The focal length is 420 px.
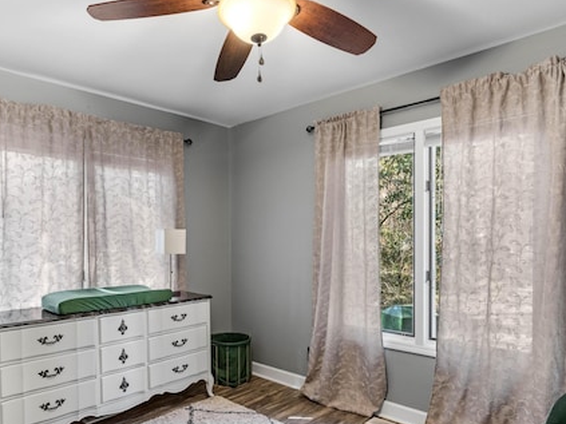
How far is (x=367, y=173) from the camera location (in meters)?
3.30

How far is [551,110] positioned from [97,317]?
120 inches

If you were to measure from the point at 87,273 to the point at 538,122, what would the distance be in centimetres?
321

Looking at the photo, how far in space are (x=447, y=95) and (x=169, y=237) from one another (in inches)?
90.6

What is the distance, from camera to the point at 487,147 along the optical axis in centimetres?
271

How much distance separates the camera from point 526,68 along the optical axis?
2628mm

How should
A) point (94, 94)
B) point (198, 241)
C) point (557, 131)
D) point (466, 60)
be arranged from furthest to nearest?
1. point (198, 241)
2. point (94, 94)
3. point (466, 60)
4. point (557, 131)

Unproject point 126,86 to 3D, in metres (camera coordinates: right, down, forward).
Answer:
(-1.23, -0.98, 3.30)

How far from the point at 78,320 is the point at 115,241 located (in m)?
0.83

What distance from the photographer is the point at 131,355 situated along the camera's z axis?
9.68 feet

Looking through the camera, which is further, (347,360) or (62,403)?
(347,360)

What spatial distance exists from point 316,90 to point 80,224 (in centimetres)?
214

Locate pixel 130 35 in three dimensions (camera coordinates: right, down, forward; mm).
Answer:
(-900, -1037, 2491)

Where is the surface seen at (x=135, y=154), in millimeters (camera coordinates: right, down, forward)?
(-1253, -486, 3564)

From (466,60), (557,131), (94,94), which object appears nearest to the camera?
(557,131)

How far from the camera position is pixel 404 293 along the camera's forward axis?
325 cm

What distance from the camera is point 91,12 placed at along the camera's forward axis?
5.60 ft

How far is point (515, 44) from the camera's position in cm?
267

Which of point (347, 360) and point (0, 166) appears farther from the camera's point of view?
point (347, 360)

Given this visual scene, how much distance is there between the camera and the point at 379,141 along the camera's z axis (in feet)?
10.7

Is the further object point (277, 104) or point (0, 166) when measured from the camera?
point (277, 104)

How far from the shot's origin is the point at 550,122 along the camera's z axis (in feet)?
8.09

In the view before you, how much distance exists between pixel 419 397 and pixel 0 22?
3.54 meters
